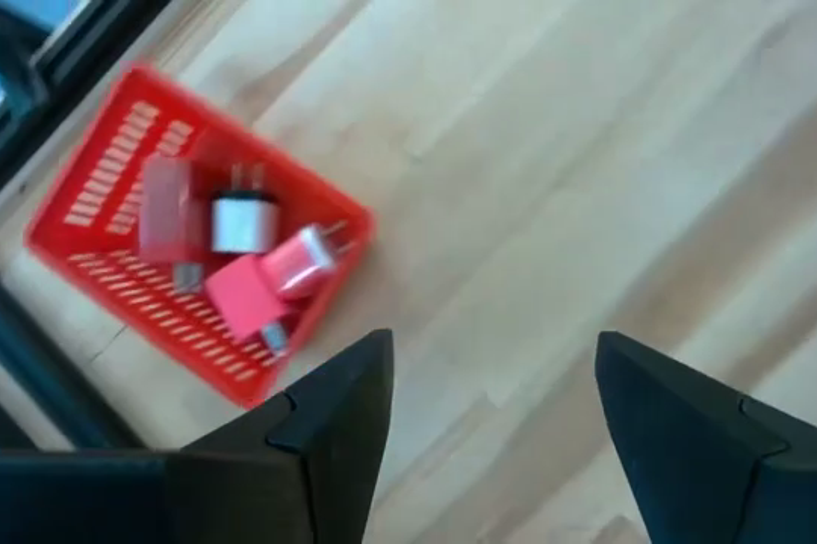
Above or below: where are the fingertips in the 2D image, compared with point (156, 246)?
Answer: below
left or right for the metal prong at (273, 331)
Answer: left
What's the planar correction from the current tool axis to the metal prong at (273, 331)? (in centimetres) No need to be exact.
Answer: left: 10 centimetres, then down: 6 centimetres
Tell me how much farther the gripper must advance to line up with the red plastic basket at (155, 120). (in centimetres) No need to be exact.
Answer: approximately 18 centimetres
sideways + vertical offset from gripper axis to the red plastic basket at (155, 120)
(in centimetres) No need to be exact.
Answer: left: 17 centimetres, then up: 4 centimetres
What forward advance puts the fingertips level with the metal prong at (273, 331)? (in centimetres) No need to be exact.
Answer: approximately 13 centimetres
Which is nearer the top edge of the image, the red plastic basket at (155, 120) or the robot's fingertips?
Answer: the red plastic basket at (155, 120)
